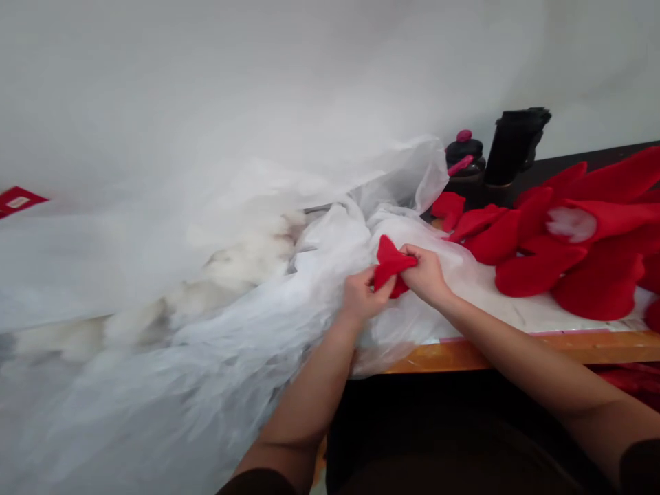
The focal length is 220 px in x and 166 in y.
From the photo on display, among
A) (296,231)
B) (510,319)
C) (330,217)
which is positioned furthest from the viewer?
(296,231)

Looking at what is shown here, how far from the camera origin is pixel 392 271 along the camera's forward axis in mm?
298

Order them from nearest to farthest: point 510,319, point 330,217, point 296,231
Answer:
point 510,319, point 330,217, point 296,231

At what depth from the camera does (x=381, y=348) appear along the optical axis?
12.18 inches

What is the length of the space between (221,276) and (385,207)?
357 mm

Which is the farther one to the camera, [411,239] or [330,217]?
[330,217]

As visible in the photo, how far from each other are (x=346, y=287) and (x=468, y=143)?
0.49 meters

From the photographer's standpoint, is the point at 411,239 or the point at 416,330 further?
the point at 411,239

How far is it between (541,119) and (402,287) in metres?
0.47

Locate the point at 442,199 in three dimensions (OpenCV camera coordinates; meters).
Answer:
(0.264, -0.151, 0.474)

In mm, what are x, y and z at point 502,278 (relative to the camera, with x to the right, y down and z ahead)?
(282, 67, 316)

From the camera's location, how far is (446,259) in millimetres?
319

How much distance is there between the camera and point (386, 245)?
0.33 m

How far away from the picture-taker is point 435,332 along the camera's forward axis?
1.028 feet

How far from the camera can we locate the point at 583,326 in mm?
257

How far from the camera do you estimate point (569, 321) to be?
0.27 m

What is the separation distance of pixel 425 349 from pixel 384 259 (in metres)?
0.19

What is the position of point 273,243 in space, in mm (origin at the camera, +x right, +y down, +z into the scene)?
(-104, -10, 430)

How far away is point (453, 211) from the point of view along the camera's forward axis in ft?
1.49

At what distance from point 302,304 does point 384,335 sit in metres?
0.14

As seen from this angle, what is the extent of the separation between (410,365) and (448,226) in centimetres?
34.2

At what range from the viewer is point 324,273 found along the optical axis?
0.37m
